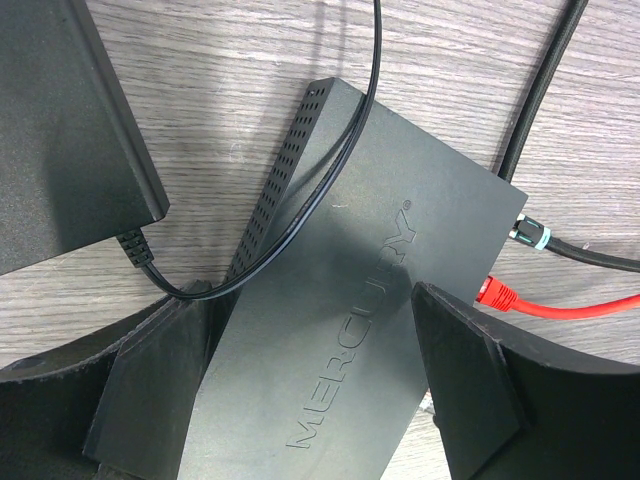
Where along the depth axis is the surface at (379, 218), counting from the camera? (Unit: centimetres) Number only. 14.1
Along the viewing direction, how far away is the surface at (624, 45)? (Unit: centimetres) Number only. 18.9
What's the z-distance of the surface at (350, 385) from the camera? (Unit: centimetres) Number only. 15.9
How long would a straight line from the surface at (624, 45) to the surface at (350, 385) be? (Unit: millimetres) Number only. 207
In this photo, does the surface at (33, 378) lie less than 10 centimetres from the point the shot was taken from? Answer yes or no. Yes.
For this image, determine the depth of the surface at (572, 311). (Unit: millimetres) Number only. 206
